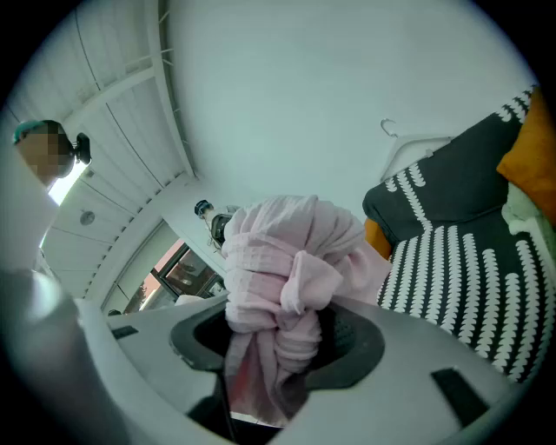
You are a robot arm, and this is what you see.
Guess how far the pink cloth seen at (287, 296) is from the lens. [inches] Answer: 2.9
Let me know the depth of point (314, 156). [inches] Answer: 26.9
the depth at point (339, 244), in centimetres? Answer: 9.4
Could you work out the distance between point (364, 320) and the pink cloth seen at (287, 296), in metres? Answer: 0.046
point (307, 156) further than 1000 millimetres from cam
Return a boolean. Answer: false
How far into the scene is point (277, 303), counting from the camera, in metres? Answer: 0.076
